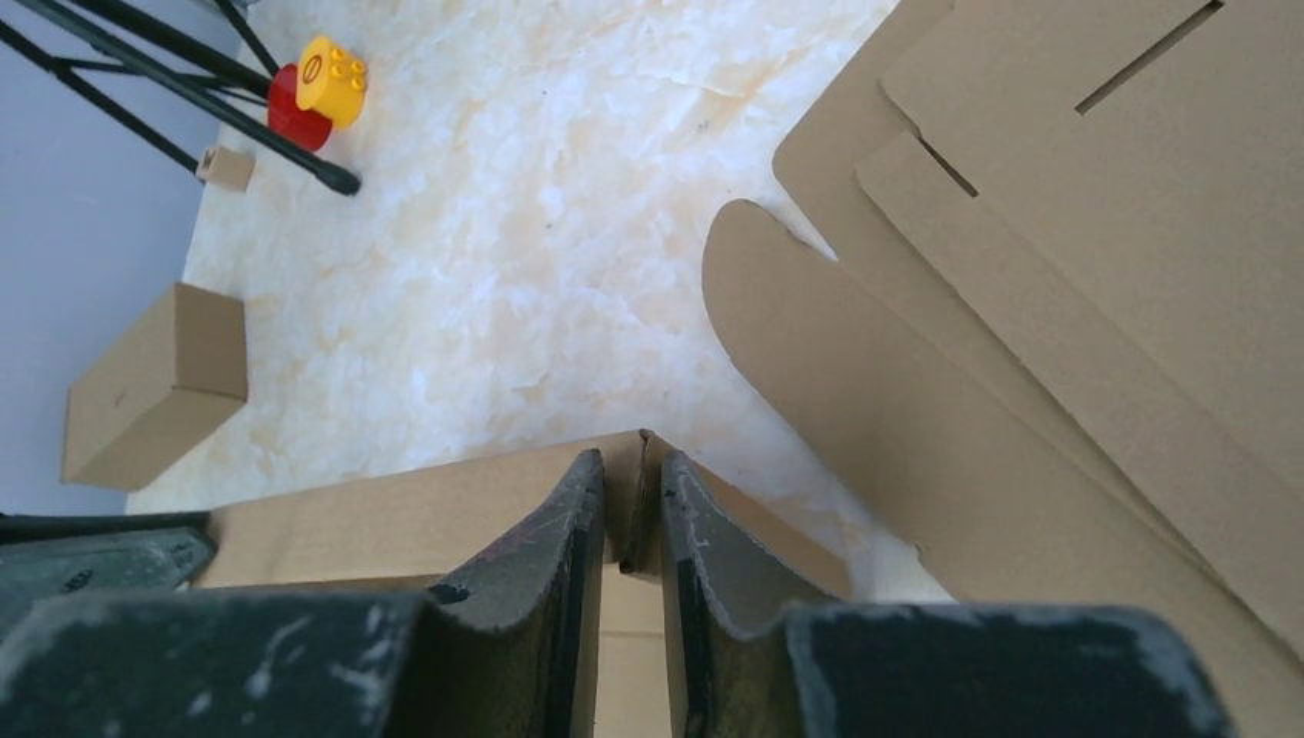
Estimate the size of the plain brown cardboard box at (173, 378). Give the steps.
Physical size ≈ 19.6 cm
Opposite edges: (70, 482), (242, 310)
Size in the image = √((242 - 70)² + (482 - 310)²) = 243 px
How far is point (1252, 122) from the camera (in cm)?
20.3
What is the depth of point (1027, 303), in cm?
22.2
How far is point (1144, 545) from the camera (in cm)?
20.0
